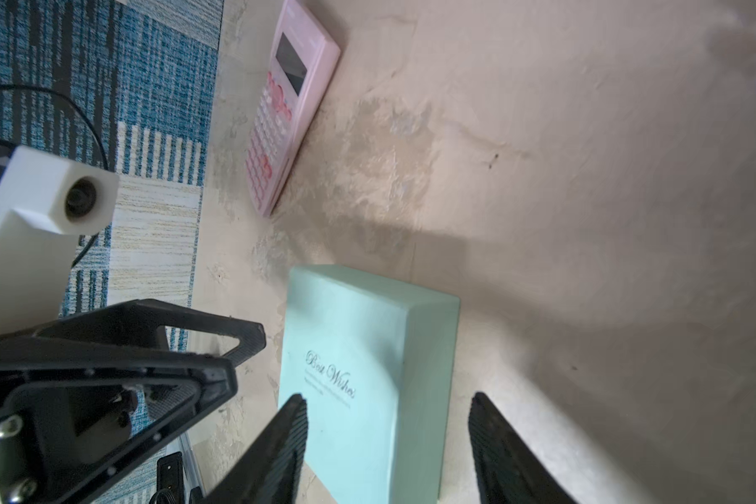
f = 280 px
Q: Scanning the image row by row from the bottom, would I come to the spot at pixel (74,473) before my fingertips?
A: yes
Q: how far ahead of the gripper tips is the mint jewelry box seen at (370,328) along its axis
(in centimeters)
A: 2.9 cm
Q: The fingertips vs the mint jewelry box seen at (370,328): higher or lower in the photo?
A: lower
